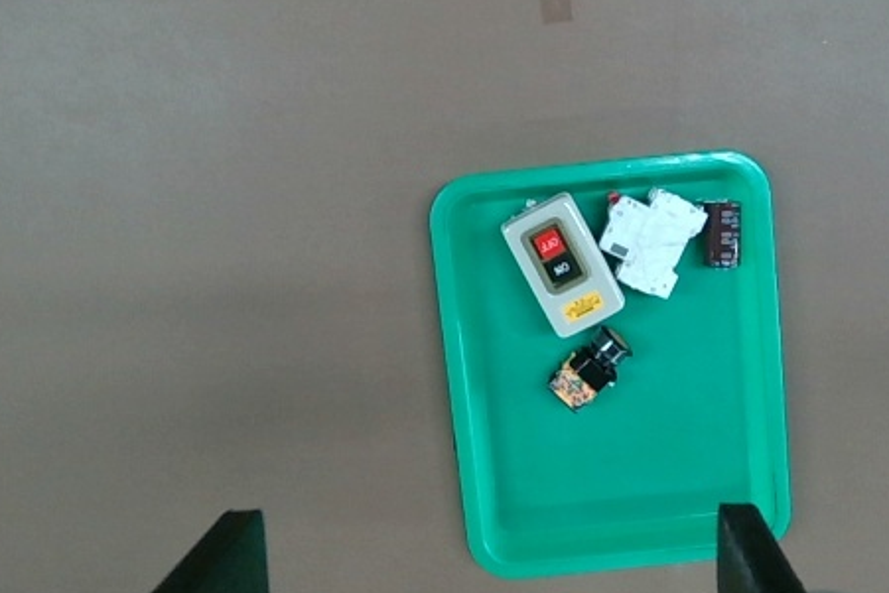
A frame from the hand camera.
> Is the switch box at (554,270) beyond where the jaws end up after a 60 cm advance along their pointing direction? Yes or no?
no
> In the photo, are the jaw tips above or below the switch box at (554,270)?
below
